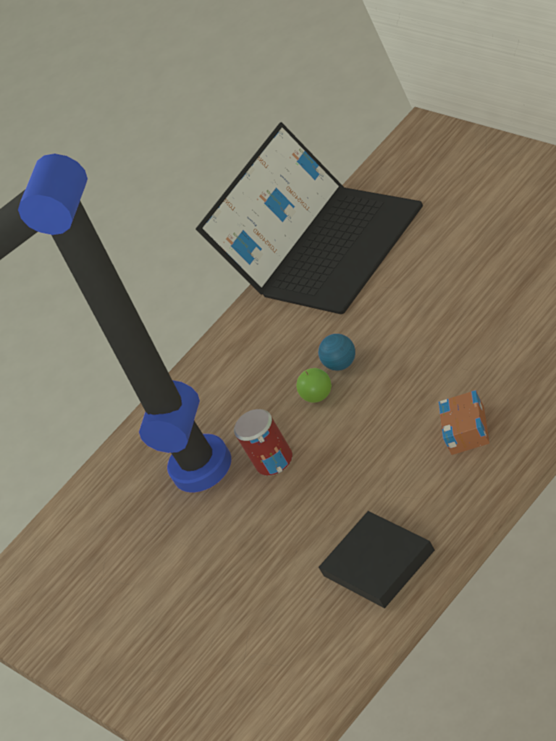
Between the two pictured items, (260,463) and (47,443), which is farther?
(47,443)

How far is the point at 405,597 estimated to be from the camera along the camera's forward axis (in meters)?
3.58

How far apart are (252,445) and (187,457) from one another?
14.3 cm

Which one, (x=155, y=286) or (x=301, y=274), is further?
(x=155, y=286)

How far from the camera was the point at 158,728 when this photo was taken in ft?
11.82

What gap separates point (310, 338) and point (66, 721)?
1273 mm

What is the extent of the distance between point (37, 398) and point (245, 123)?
107.5 centimetres

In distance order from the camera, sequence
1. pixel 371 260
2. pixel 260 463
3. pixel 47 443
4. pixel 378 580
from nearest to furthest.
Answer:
pixel 378 580 < pixel 260 463 < pixel 371 260 < pixel 47 443

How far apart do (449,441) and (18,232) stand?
0.83 meters

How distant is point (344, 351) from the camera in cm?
397.8

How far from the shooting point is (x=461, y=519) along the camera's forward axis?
3.65 meters

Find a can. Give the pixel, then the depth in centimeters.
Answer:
(263,442), 384.2 centimeters

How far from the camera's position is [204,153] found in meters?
6.16

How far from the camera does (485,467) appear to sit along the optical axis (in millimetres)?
3714

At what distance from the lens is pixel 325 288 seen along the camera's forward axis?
4.18m

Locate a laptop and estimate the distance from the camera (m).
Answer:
[303,227], 4.316 m

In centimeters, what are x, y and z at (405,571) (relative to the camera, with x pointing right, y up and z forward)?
(21.3, -33.8, 359.1)

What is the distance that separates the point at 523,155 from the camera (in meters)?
4.24

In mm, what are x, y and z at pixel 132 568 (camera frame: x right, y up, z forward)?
(-264, -360, 3884)
